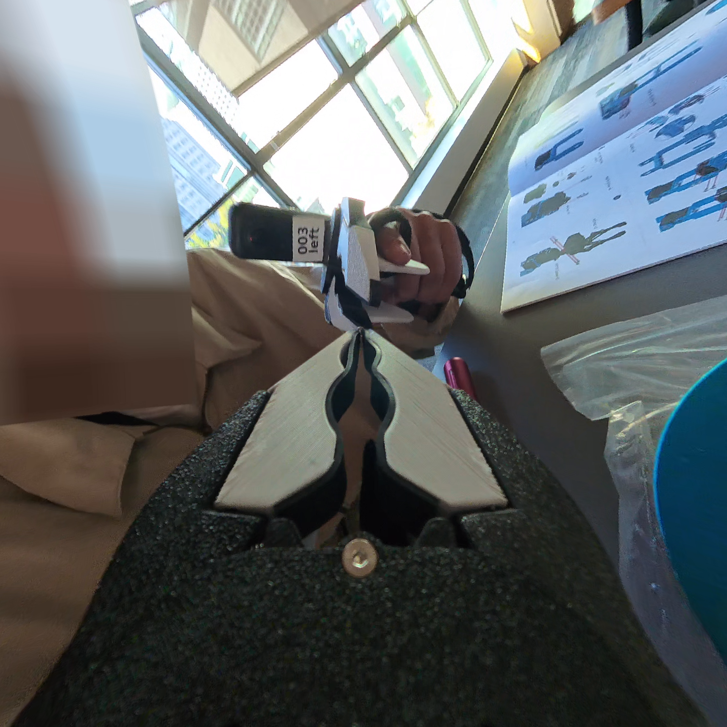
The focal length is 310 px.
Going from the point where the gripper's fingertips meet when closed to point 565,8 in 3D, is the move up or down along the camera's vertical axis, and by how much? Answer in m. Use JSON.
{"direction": "up", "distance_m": 3.863}

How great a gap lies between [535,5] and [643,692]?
521.1cm

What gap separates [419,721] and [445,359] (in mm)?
267

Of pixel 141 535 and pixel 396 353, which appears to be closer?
pixel 141 535

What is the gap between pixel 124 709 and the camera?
3.7 cm

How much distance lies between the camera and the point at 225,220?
1742mm

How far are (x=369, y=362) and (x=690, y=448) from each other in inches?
3.90

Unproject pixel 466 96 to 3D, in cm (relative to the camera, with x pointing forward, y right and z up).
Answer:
(320.3, 108.3, 280.1)

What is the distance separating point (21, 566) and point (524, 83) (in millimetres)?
4963

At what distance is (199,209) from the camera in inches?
64.96

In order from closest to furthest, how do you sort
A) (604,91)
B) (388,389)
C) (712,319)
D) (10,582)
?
(388,389) → (712,319) → (10,582) → (604,91)

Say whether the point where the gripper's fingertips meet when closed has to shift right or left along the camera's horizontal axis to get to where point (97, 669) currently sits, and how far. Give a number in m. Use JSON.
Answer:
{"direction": "left", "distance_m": 0.034}

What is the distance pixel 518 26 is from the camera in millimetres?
3377

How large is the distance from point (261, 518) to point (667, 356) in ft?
0.705

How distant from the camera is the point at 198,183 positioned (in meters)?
1.653

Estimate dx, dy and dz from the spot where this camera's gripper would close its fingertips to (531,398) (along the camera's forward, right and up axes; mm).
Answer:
(53, 114, -39)

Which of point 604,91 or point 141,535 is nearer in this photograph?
point 141,535

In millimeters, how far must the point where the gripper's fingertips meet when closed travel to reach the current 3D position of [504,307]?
181

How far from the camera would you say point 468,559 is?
0.169 feet

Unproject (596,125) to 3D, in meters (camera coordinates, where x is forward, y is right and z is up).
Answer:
(0.331, 0.253, 0.258)

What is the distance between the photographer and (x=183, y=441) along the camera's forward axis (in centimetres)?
30.3

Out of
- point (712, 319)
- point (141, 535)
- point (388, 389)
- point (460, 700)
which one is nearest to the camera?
point (460, 700)

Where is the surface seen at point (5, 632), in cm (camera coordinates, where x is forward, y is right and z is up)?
(20.0, -23.6, -17.7)

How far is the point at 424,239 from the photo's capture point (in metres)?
0.247

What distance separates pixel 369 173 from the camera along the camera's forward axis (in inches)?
94.43

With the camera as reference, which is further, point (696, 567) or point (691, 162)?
point (691, 162)

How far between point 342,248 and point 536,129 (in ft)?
1.505
